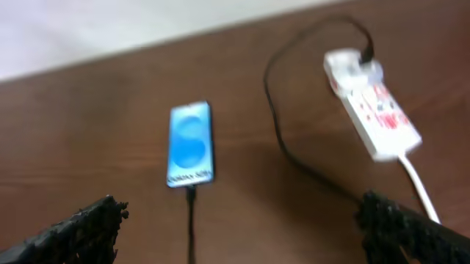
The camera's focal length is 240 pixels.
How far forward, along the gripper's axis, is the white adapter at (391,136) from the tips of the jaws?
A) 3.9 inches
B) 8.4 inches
B
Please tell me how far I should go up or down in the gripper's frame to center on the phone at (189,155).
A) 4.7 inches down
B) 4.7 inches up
A
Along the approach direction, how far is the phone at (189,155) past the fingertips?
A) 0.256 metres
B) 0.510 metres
A
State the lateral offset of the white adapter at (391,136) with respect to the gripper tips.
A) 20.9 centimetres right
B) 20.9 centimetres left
A
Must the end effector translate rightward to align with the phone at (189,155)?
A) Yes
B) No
B
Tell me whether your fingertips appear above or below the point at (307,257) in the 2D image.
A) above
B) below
A
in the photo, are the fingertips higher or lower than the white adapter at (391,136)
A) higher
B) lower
B
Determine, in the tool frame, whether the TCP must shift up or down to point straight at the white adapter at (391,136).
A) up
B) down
B
